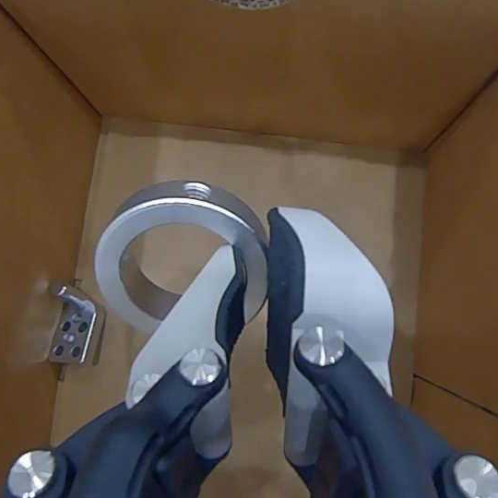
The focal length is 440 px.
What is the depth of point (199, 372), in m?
0.09
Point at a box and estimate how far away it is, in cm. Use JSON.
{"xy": [249, 63], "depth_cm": 20.6}
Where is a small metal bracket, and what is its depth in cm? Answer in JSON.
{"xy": [75, 329], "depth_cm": 26.3}
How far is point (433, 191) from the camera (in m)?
0.26
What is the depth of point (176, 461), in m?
0.08
